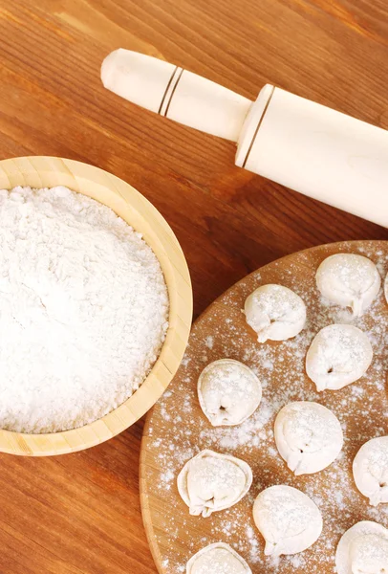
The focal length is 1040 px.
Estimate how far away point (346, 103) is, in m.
0.687
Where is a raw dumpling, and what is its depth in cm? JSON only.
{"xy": [213, 482], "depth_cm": 59.8}
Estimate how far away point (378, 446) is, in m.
0.615
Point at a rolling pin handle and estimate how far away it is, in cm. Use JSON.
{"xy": [176, 93], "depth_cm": 55.9}
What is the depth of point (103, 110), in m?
0.674
